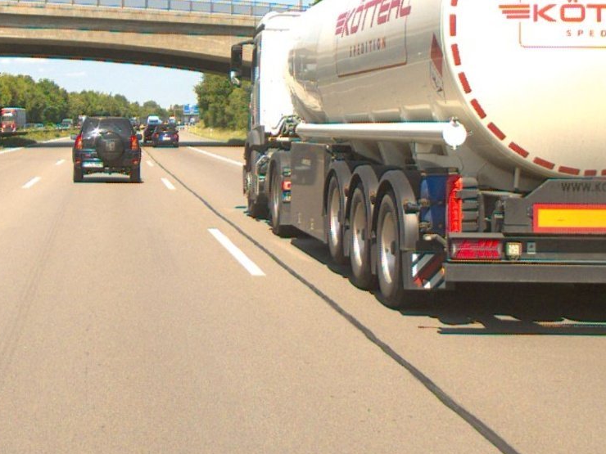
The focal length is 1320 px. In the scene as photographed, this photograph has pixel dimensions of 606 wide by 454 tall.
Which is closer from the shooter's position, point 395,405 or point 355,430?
point 355,430

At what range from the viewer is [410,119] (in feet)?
39.2

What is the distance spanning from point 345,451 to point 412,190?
4760 mm

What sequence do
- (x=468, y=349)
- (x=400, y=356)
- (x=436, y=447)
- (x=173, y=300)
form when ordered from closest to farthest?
(x=436, y=447)
(x=400, y=356)
(x=468, y=349)
(x=173, y=300)

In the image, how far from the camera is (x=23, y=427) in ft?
21.9

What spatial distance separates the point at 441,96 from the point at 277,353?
269 centimetres

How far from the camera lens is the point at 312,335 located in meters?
9.92

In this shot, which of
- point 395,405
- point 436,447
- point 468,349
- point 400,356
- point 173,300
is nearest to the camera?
point 436,447

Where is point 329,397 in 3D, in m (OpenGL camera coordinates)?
(0.14, -0.93, -7.78)

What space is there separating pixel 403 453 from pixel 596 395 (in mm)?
1978

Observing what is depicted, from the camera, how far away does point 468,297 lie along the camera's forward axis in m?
9.95

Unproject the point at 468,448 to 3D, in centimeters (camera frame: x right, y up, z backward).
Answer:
(79, -102, -668)

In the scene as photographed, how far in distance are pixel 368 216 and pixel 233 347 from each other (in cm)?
349

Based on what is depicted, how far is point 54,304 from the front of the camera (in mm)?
11146

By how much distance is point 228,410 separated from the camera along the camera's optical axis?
7.32m

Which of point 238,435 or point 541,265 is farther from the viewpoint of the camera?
point 541,265

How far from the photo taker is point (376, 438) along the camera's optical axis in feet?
22.1

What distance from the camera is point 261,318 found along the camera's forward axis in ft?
35.3

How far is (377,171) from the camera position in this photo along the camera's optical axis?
13037mm

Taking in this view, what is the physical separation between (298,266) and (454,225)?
17.3 ft

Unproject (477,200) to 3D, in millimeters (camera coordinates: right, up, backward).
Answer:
(1223, 191, -9619)

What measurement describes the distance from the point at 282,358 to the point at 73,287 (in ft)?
13.2

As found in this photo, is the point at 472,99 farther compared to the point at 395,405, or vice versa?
the point at 472,99
